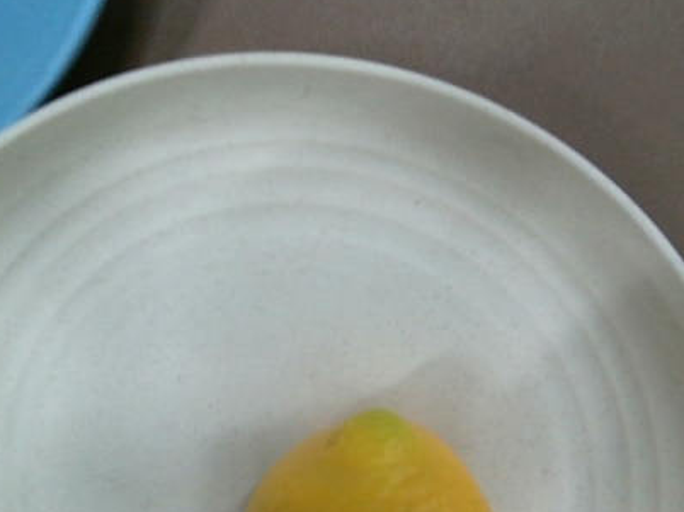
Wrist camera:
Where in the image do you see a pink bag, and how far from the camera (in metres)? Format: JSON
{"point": null, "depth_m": null}
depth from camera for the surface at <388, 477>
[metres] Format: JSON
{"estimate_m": 0.128}
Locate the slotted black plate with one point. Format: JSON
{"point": null}
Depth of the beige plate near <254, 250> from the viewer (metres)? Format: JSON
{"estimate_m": 0.161}
